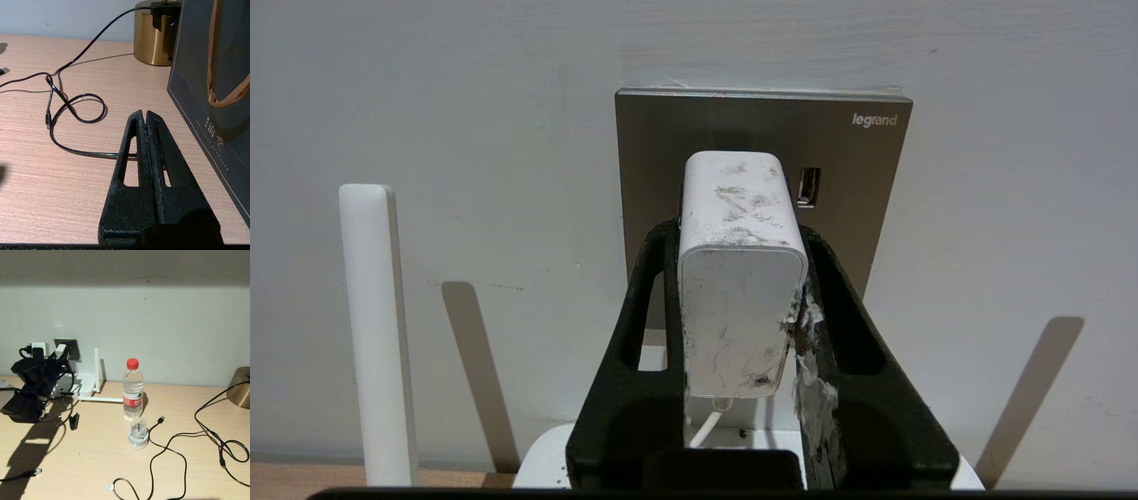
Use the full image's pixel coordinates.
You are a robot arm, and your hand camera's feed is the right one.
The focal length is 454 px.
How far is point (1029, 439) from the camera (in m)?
0.220
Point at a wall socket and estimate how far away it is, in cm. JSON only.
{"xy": [855, 160], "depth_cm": 14.7}
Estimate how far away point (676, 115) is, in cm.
14.0
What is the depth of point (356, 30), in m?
0.140
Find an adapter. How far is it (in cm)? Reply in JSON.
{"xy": [738, 277], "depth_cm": 10.1}
